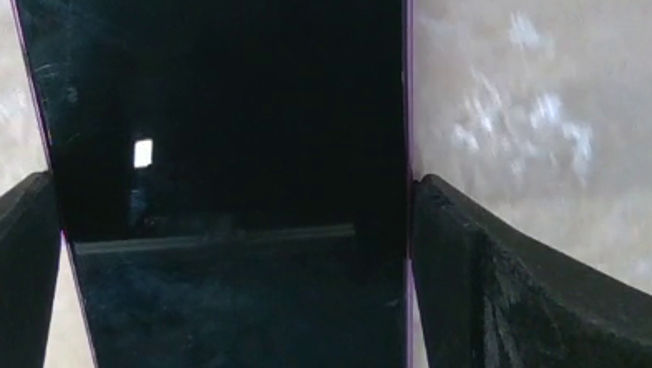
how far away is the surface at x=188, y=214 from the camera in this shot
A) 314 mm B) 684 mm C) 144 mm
C

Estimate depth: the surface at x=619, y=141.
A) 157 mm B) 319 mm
A

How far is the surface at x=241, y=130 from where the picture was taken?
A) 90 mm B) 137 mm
B

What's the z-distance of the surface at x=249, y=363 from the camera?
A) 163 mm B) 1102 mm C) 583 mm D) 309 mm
A

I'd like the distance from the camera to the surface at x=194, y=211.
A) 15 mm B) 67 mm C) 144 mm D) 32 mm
C

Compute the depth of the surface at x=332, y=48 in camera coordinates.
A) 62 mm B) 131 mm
B

